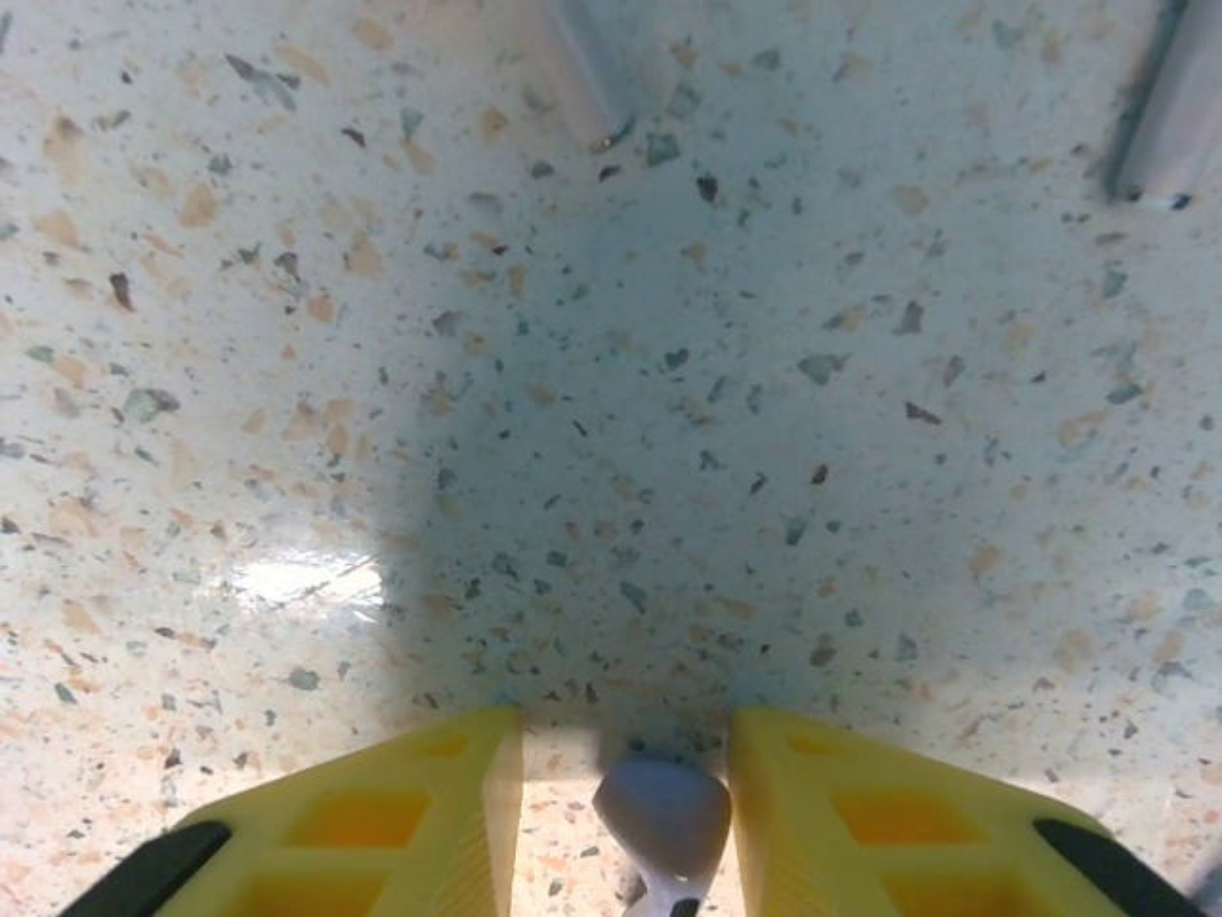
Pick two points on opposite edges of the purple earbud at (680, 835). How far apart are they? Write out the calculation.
Real span ≈ 1.4 cm
Edge pixels: (611, 835), (728, 835)
Span in pixels = 728 - 611 = 117 px
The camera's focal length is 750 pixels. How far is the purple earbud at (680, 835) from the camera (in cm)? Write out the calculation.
Depth = focal length · real span / span in pixels = 750 · 1.4 / 117 = 9.0 cm
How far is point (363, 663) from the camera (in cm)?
9.0
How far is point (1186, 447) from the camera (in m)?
0.08
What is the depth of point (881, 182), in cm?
7.0
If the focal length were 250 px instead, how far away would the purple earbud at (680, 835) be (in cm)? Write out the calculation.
Depth = focal length · real span / span in pixels = 250 · 1.4 / 117 = 3.0 cm
